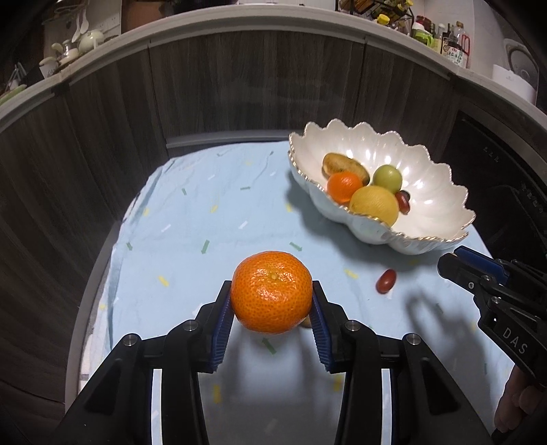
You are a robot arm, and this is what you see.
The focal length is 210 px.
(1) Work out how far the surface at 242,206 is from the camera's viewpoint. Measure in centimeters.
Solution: It's about 26.5 centimeters away.
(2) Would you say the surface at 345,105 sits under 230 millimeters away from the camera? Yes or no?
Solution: no
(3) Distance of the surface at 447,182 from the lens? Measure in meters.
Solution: Estimated at 0.247 meters.
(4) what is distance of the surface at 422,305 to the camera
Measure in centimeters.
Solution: It's 17.4 centimeters away.
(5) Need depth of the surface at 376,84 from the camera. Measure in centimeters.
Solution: Close to 44.1 centimeters.
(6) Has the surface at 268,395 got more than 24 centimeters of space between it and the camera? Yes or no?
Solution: no
